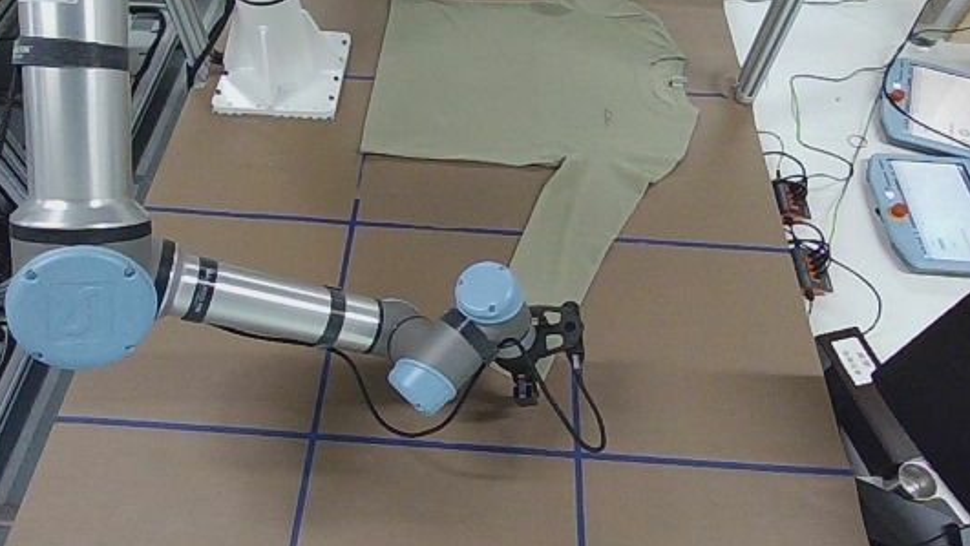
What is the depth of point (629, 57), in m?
1.524
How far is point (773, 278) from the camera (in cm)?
118.9
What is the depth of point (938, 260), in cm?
129.5
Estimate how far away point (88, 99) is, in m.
0.574
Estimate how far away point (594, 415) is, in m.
1.037
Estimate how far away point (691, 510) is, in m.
0.963
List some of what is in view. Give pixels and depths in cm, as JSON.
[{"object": "black laptop", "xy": [959, 391], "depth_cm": 85.9}, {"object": "orange black connector block", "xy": [793, 201], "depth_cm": 137.5}]
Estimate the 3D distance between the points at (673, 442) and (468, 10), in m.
1.097
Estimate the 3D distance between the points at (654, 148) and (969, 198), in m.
0.665
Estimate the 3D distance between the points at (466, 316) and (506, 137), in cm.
66.2
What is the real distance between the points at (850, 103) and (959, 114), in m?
0.228
